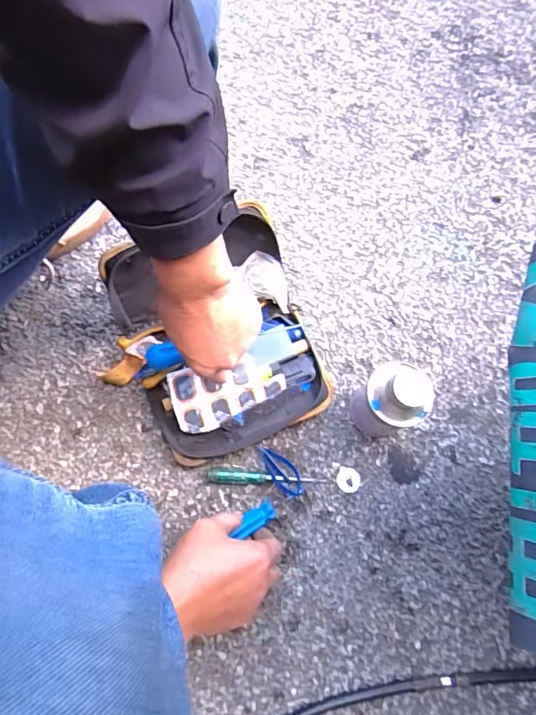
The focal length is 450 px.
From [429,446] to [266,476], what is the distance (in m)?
0.20

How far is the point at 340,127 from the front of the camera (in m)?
0.66

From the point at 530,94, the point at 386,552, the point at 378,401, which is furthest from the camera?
the point at 530,94

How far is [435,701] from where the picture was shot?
46.0 cm

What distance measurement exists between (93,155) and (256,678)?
1.614 ft

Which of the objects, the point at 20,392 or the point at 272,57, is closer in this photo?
the point at 20,392

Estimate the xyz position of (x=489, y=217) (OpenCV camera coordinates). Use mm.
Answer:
(305, -192, 624)

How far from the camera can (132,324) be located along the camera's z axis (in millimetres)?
533

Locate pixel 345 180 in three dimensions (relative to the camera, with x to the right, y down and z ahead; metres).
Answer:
(0.108, -0.249, 0.637)

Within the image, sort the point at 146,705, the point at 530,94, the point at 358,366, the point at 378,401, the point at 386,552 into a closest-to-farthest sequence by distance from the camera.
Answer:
the point at 146,705, the point at 378,401, the point at 386,552, the point at 358,366, the point at 530,94

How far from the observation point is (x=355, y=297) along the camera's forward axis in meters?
0.58

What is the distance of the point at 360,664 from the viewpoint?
1.532 ft

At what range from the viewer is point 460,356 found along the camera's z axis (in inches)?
22.31

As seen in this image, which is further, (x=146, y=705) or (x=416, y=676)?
(x=416, y=676)

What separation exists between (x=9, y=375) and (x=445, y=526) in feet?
1.76

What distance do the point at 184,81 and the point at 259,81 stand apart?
1.706 ft

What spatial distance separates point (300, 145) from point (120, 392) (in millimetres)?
426

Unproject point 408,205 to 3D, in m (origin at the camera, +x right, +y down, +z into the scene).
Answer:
(0.194, -0.210, 0.628)

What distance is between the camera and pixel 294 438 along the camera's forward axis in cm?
53.2

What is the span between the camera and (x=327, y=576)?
49.0 centimetres

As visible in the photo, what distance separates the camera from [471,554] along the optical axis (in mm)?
501

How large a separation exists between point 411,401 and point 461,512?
0.18 m
